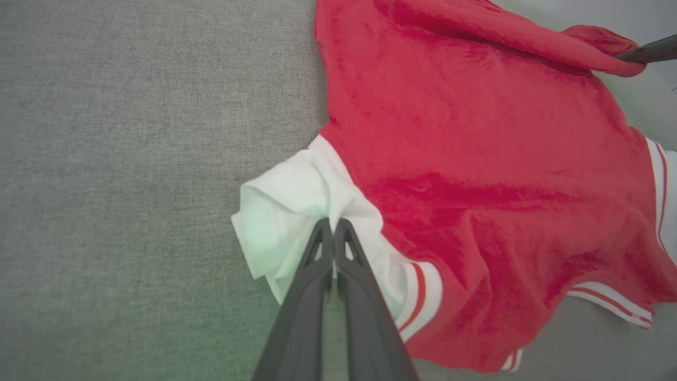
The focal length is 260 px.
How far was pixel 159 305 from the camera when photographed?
0.109 m

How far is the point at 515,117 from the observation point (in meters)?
0.208

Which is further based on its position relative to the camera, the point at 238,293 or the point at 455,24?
the point at 455,24

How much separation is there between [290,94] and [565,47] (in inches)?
10.68

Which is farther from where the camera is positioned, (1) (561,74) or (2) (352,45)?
(1) (561,74)

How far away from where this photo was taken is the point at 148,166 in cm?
12.4

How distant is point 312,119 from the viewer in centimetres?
15.4

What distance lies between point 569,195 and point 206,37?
10.48 inches

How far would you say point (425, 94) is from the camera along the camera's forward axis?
19.0 cm

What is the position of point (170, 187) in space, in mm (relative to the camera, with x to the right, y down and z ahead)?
(-80, 2, 123)

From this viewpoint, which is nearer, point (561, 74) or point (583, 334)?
point (583, 334)

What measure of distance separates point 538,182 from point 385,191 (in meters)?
0.116

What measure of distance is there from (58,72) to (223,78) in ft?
0.283

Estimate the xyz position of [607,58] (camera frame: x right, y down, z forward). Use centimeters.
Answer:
(27.3, -12.5, 24.3)

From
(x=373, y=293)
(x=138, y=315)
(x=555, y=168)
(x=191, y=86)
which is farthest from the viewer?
(x=555, y=168)

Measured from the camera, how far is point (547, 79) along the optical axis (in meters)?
0.237

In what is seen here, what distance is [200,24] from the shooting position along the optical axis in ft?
0.535

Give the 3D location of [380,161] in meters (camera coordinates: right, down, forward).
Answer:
(0.026, -0.013, 0.155)

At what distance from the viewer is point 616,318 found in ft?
0.559

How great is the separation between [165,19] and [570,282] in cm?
30.3

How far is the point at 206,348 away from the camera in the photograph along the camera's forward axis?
10.9 cm

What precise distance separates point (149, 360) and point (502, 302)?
0.555ft

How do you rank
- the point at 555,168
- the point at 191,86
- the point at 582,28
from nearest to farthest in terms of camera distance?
the point at 191,86
the point at 555,168
the point at 582,28
